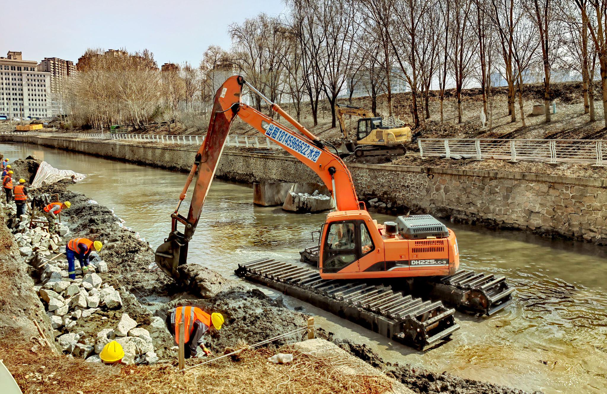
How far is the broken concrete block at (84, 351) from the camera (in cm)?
627.7
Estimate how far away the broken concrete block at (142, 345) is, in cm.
639.5
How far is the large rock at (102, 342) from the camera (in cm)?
640.6
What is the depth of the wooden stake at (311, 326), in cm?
645.3
